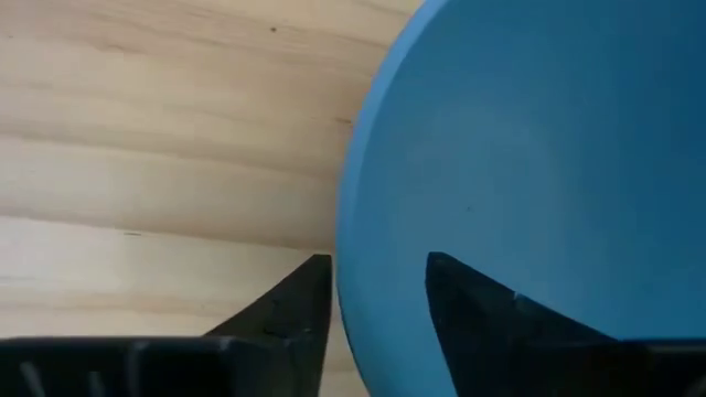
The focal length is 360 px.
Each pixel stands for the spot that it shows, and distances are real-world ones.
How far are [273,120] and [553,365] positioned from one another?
0.12m

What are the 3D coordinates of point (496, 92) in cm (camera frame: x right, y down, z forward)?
(5.8, -4.3, 14.2)

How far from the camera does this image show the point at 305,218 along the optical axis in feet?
0.47

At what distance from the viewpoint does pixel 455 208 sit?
0.508 ft

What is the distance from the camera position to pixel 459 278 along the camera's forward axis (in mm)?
85

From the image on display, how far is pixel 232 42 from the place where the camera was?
0.14 metres

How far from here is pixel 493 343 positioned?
0.07 m

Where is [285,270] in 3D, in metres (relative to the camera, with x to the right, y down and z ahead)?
(-0.026, 0.028, 0.144)

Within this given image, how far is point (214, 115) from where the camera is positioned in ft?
0.44

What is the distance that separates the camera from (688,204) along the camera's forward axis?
15.2 cm

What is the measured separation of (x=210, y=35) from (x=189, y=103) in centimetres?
2.6

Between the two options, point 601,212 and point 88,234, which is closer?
point 88,234

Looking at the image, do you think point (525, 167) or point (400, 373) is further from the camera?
point (525, 167)

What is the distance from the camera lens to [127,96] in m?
0.13

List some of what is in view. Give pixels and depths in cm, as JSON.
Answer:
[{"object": "small blue bowl", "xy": [530, 165], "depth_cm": 16.2}]

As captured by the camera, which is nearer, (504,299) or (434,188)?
(504,299)

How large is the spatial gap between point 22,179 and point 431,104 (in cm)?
14.4

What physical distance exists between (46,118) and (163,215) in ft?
0.16
